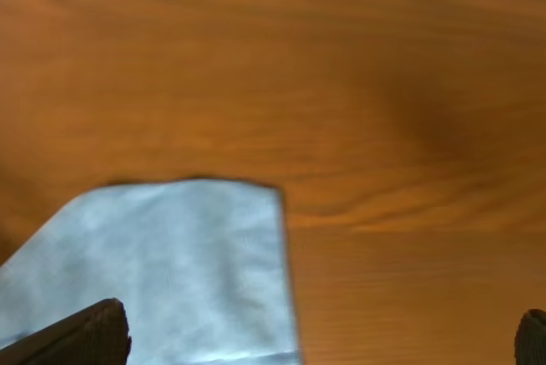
the cloth at (169, 247) lateral displacement (inches) = left 5.2
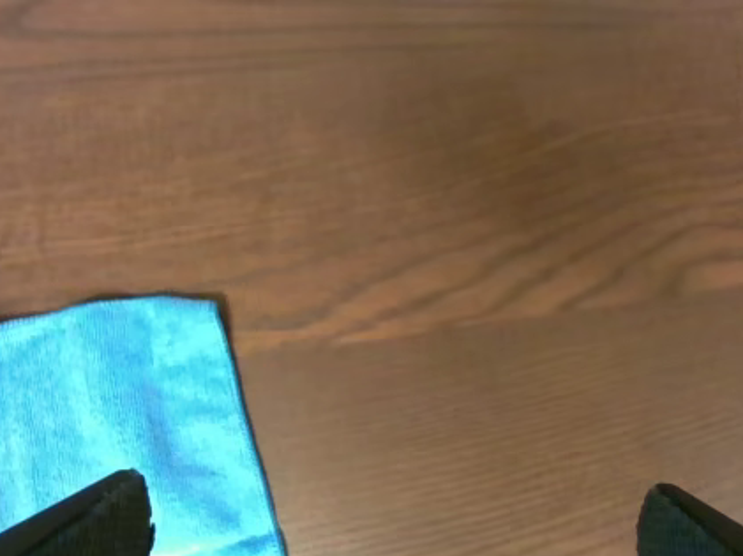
the cloth at (34, 403) lateral displacement (inches) = left 8.3
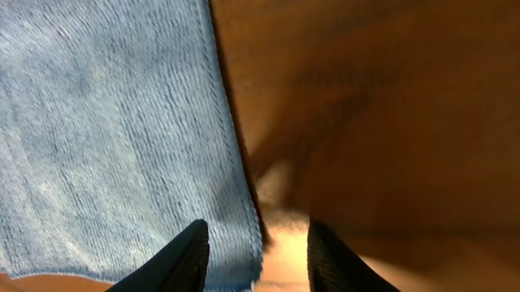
the cloth at (122, 169) lateral displacement (inches) = left 2.3
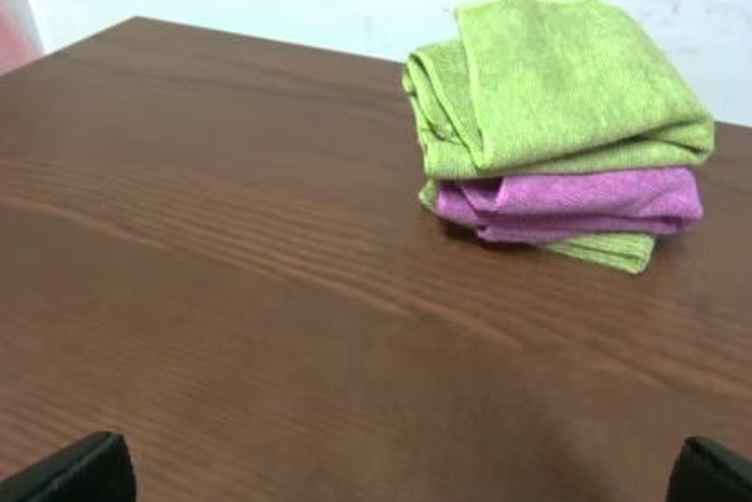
the pink-purple cloth at (526, 207) lateral displacement (inches) = right 2.8
